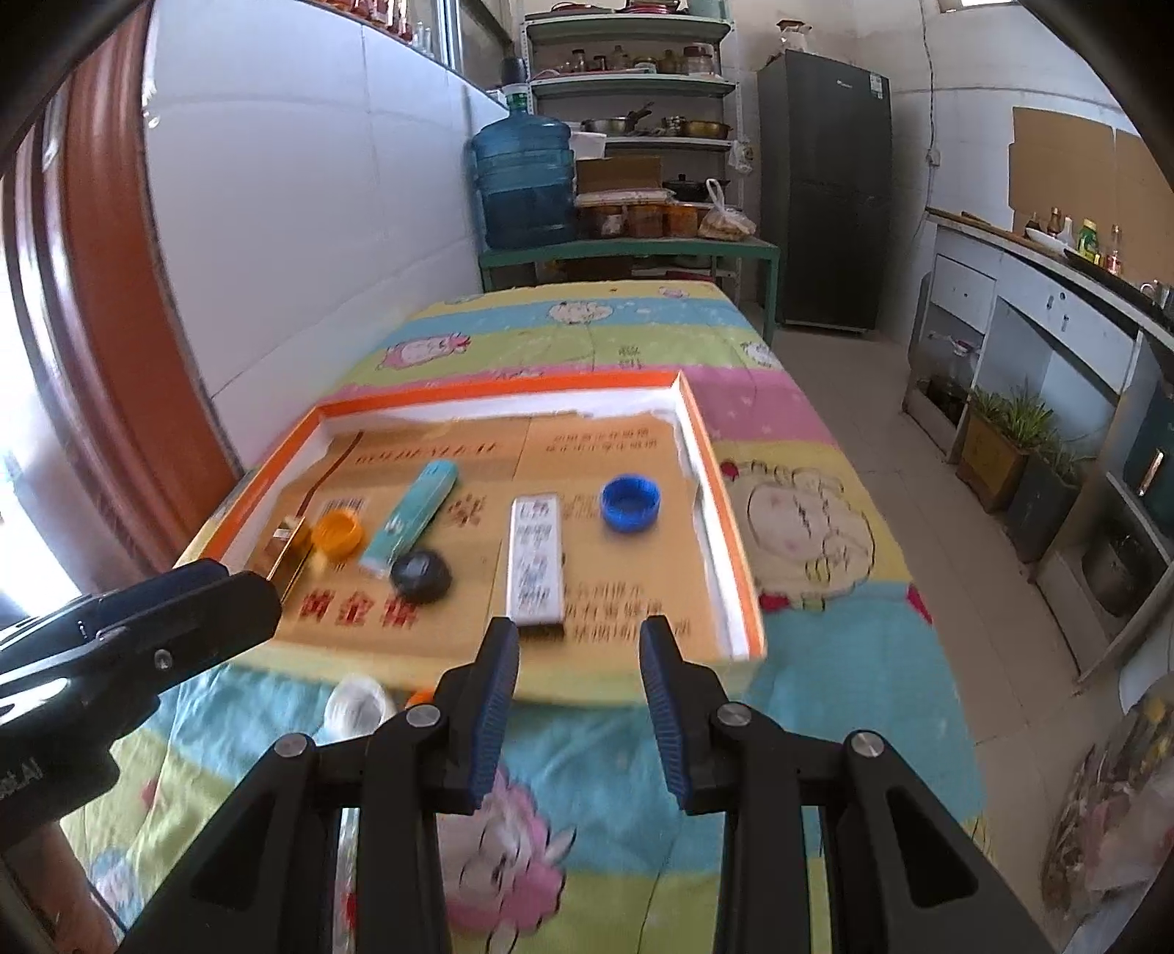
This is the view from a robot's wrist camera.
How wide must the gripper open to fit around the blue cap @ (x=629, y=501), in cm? 3.2
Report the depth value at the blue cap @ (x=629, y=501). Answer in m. 0.246
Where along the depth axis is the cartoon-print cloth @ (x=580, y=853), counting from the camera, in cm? 12.4
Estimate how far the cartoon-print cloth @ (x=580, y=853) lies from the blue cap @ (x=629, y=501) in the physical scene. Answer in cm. 17.6
